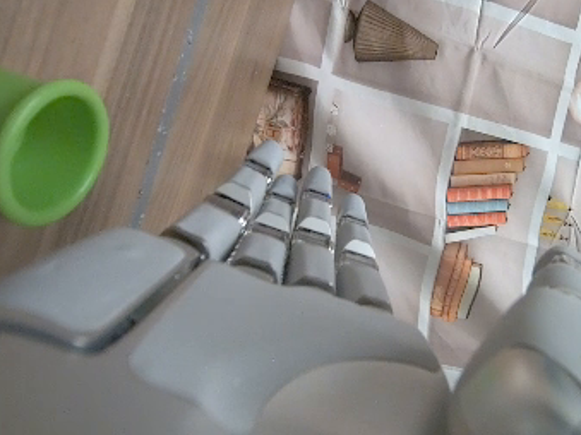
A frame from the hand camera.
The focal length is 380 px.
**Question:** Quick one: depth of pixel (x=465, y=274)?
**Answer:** Roughly 535 mm from the viewpoint.

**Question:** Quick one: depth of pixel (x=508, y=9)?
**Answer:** Roughly 486 mm from the viewpoint.

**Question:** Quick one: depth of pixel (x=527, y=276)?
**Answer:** Roughly 536 mm from the viewpoint.

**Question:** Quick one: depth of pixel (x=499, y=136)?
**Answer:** Roughly 515 mm from the viewpoint.

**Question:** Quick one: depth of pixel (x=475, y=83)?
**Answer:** Roughly 508 mm from the viewpoint.

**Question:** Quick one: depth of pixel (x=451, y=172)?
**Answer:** Roughly 535 mm from the viewpoint.

